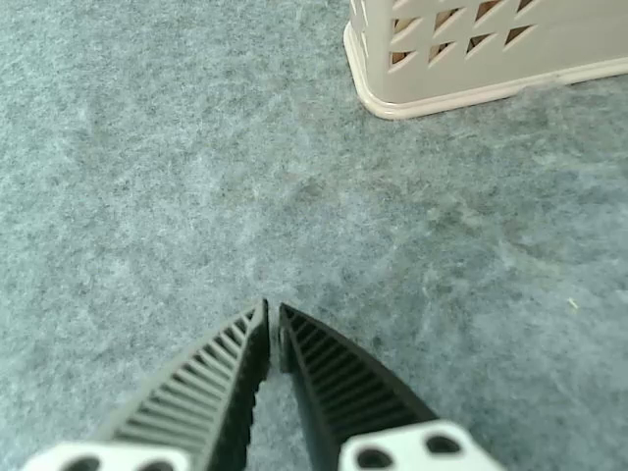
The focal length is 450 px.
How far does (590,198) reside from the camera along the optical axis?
15.9 cm

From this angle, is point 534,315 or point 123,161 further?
point 123,161

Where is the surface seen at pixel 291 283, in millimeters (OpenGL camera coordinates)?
(-5, -19, -159)

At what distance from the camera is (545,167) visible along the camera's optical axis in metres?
0.165

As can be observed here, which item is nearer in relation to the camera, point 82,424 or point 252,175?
point 82,424

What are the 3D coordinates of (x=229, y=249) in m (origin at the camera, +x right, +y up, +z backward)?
(-0.028, -0.007, -0.166)

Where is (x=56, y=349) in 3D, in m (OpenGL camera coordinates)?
(-0.088, -0.042, -0.158)

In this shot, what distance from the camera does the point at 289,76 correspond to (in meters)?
0.196

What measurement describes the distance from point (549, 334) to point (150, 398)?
12.2cm

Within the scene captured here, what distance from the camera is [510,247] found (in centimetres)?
15.5

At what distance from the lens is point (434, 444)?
0.072 m

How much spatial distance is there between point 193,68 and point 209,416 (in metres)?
0.167

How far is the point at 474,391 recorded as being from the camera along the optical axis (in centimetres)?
14.0

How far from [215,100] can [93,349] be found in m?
0.111

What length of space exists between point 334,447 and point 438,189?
0.114m

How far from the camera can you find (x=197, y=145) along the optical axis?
0.612ft

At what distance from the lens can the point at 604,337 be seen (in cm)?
14.2

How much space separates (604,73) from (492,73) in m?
0.047

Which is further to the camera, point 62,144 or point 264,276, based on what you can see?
point 62,144

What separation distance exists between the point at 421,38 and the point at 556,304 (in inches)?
3.91

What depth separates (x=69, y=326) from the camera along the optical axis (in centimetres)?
16.1
